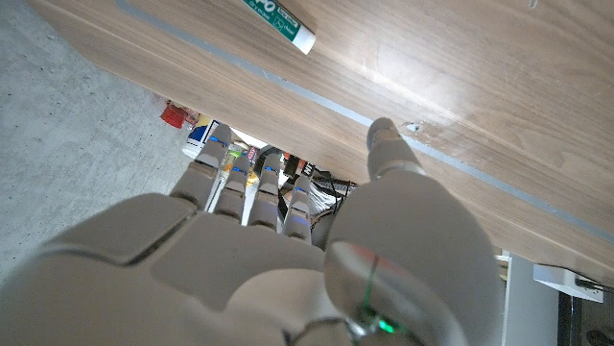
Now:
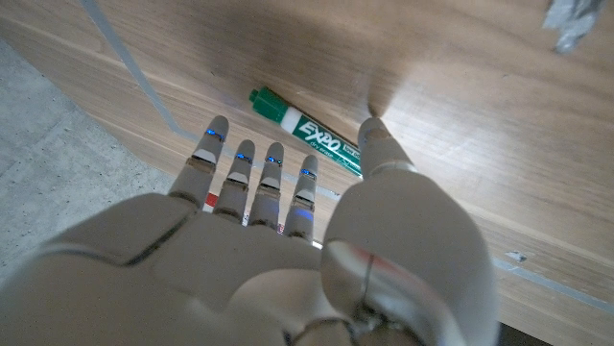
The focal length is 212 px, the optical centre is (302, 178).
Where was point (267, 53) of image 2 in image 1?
out of view
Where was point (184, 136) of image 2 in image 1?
[133, 15]
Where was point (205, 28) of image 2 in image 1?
out of view
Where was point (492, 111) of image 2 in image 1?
out of view
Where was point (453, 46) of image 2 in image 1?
out of view
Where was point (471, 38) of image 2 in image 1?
out of view
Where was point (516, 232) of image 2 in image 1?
[408, 99]
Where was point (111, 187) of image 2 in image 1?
[58, 87]
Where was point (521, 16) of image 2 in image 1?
out of view
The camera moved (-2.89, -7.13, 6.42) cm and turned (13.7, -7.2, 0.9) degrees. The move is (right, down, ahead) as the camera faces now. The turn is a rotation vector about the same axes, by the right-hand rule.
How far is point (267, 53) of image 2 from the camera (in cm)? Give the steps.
Same point in image 1: out of view, so can't triangulate
Depth by eye ≈ 13.3 cm
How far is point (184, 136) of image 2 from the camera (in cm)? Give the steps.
Same point in image 1: (133, 15)
Lens distortion: small, but non-square pixels can throw off triangulation
Depth by eye ≈ 29.2 cm
